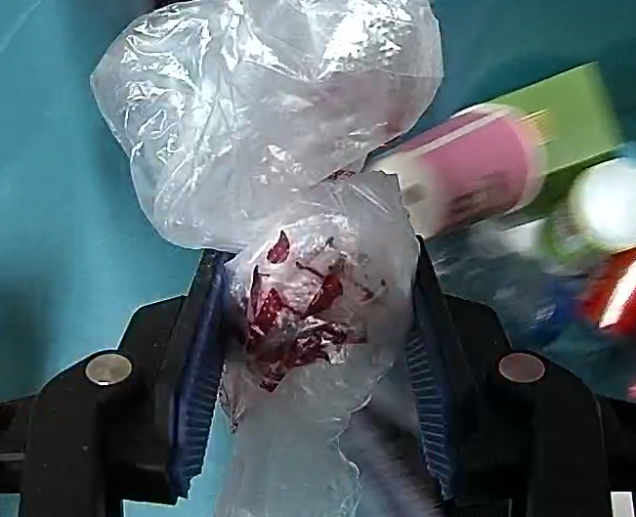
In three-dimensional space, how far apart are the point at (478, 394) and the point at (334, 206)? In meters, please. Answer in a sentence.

The real-world distance between the point at (478, 394) and the point at (334, 206) is approximately 0.04m.

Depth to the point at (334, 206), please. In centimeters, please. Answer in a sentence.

The estimated depth of the point at (334, 206) from the camera is 10cm.

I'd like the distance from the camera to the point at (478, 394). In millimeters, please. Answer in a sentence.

The camera is separated from the point at (478, 394) by 79mm.

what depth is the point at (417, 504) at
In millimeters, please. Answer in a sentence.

Looking through the camera, the point at (417, 504) is about 248mm away.

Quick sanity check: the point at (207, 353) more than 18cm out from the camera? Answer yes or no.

No.

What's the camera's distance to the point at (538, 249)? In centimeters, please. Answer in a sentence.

In camera coordinates, the point at (538, 249) has a depth of 36cm.

